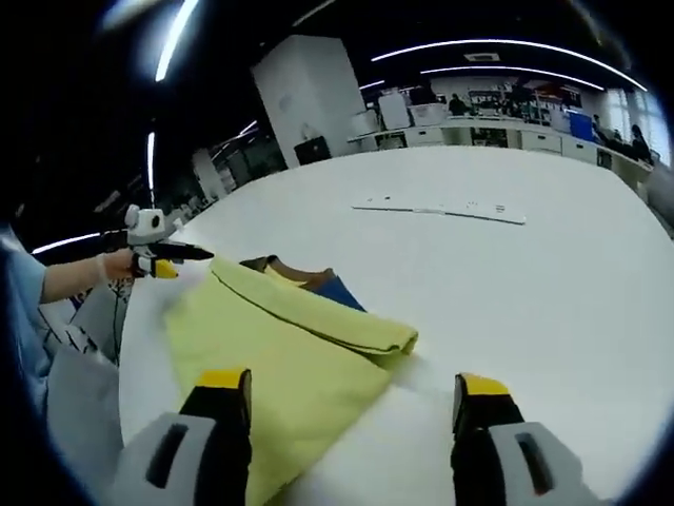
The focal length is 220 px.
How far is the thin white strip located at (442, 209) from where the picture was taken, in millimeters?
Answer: 304 millimeters.
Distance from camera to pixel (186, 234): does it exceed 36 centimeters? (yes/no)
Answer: Yes.
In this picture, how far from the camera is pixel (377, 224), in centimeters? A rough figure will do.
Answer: 32 centimeters.
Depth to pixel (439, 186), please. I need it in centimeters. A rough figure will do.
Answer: 38 centimeters.
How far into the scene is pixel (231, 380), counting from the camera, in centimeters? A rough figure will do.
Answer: 8 centimeters.
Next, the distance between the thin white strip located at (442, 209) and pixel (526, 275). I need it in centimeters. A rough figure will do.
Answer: 17 centimeters.
